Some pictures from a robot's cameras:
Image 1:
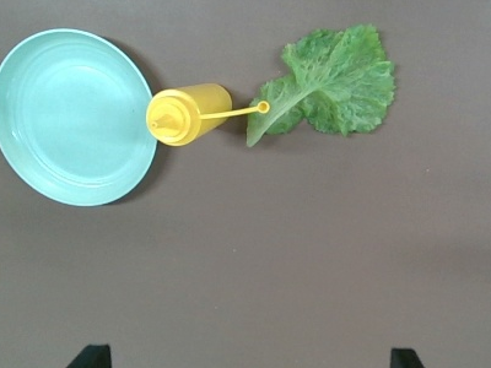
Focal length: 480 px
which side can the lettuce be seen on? Right.
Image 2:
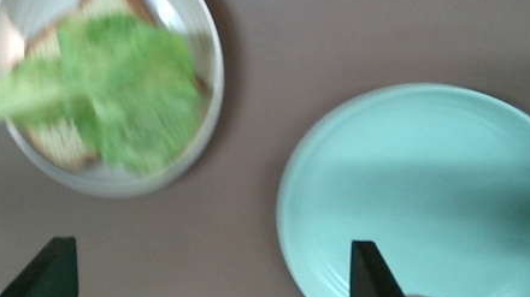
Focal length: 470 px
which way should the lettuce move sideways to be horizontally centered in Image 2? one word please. Right.
